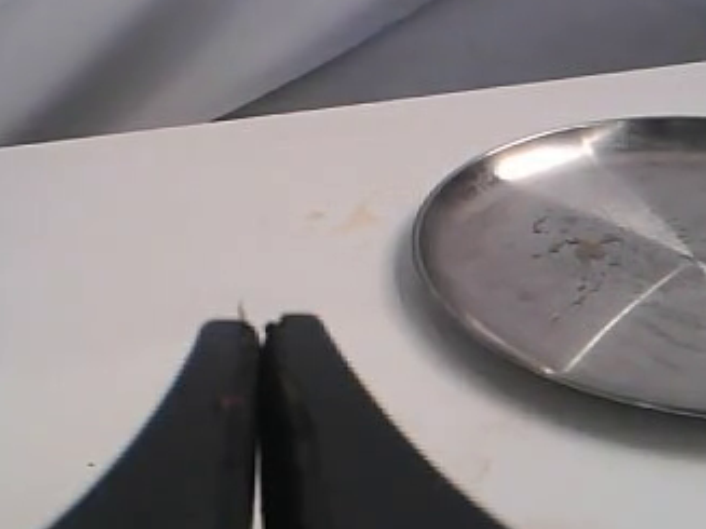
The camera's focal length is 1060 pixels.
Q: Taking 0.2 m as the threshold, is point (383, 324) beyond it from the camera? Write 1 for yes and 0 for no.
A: 1
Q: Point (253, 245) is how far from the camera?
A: about 53.7 cm
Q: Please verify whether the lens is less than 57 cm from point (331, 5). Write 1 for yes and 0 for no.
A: 0
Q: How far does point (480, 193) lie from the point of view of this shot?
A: about 54.1 cm
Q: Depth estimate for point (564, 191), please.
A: about 54.5 cm
